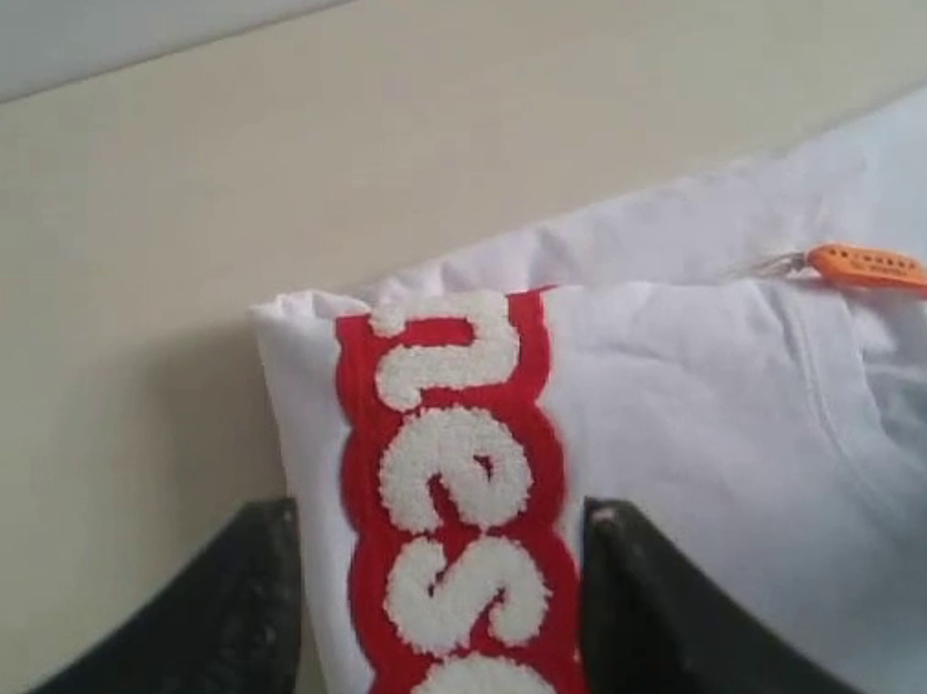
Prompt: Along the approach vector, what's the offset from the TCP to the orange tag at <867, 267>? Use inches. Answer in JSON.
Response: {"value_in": 8.1}

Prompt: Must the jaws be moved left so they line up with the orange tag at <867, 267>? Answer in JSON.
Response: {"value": false}

